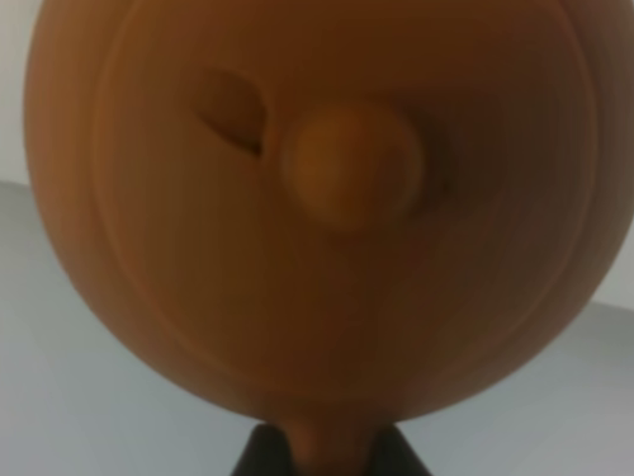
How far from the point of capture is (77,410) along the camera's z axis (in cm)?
38.3

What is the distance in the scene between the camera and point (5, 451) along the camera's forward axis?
373 millimetres

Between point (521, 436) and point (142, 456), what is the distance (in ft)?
0.631

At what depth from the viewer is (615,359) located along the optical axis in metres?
0.376

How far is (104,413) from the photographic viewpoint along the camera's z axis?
0.386m

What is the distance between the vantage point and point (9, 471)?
0.372 meters

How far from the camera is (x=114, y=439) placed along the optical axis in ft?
1.269

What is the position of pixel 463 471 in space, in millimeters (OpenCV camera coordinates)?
(75, 119, 392)

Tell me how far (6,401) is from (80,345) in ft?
0.141

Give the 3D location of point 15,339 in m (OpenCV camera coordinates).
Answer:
(-0.148, 0.050, 0.380)

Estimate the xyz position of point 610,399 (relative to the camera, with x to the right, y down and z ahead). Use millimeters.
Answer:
(144, 79, 378)

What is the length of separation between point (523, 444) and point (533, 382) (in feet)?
0.104

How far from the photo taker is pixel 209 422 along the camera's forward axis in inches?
15.46

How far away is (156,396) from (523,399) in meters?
0.186

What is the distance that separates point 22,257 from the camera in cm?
37.8

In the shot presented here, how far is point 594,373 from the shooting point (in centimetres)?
38.0

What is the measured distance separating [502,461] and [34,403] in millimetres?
235

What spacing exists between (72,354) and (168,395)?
0.167 feet
